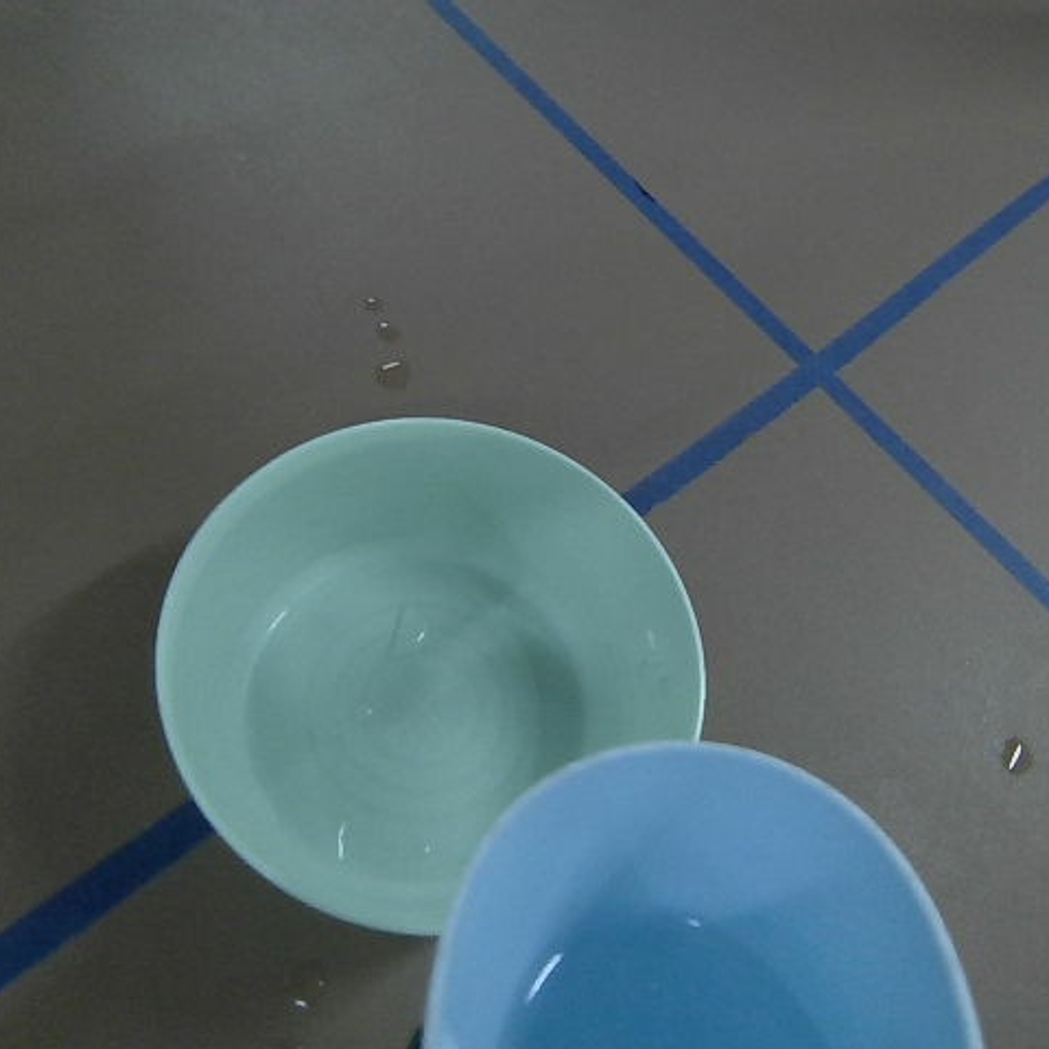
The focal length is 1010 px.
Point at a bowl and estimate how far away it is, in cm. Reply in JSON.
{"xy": [420, 613], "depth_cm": 26.7}
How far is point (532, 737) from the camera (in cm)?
25.9
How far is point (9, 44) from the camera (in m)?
0.325
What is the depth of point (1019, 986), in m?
0.271
